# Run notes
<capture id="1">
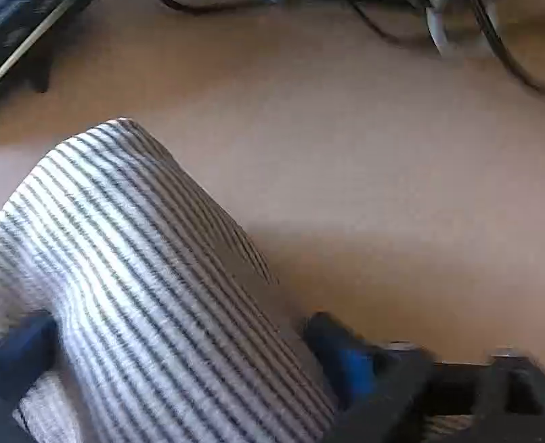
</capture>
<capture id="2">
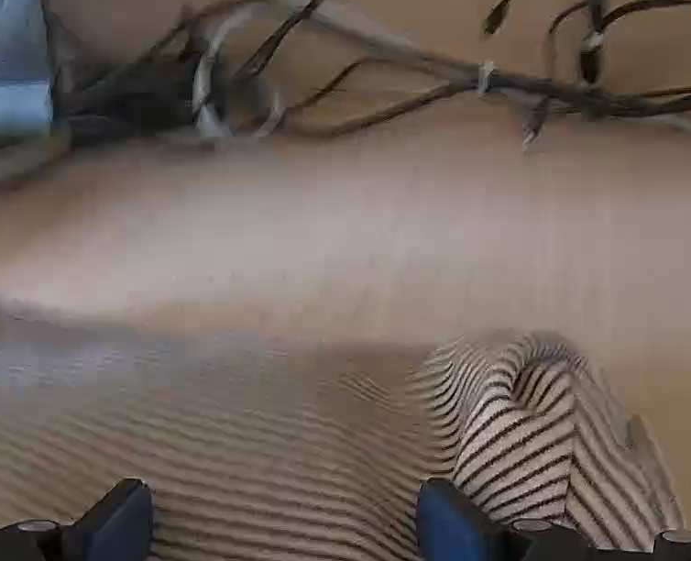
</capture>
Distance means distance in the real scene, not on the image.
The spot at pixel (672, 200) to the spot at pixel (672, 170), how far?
~3.1 cm
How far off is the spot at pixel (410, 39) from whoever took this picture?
~40.8 cm
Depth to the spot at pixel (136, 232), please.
~35.5 cm
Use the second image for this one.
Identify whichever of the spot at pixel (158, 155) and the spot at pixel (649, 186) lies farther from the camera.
the spot at pixel (158, 155)
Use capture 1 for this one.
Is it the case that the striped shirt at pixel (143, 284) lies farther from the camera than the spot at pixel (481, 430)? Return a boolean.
true
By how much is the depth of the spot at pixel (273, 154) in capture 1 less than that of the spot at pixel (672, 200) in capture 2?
11.2 cm
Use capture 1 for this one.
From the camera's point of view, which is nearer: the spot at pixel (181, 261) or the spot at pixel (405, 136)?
the spot at pixel (181, 261)
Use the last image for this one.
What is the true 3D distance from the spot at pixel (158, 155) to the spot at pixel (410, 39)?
~17.7 cm
